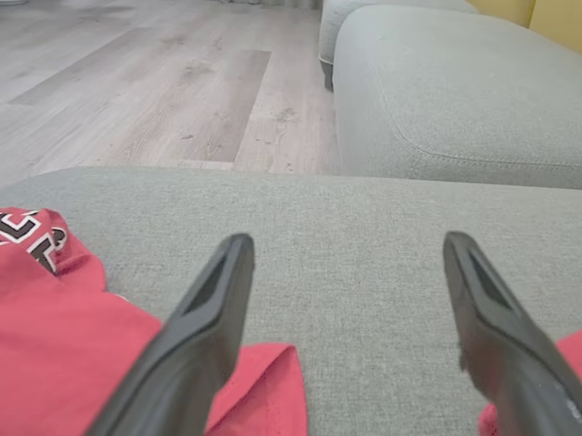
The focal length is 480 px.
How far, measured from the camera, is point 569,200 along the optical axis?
383 mm

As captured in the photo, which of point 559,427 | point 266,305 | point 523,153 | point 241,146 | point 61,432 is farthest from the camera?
point 241,146

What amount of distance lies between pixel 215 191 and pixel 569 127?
1.612 ft

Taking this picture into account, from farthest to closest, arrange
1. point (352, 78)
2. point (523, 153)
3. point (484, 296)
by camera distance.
point (352, 78), point (523, 153), point (484, 296)

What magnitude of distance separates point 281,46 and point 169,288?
7.680 ft

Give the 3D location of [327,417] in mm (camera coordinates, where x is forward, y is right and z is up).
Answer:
(201, 16, -85)

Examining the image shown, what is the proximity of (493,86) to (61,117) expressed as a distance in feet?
4.207

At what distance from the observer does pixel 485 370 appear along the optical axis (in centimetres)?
8.0

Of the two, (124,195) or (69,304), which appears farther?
(124,195)

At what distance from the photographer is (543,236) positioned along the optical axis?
321 mm

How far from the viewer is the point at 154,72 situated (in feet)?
6.329

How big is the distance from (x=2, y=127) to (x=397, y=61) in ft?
3.775

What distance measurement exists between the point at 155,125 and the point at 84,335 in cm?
135.2

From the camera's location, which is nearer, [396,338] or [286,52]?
[396,338]

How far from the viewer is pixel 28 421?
175mm

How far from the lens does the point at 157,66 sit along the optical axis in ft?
6.563

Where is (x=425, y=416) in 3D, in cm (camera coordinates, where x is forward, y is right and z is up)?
(20.0, 5.8, -8.6)

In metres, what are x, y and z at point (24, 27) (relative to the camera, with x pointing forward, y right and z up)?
(2.453, -1.300, 0.940)

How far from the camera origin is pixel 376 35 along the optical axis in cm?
107.0

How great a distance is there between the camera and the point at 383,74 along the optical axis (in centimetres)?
81.8

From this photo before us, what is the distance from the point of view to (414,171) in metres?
0.579

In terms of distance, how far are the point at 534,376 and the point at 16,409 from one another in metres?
0.179
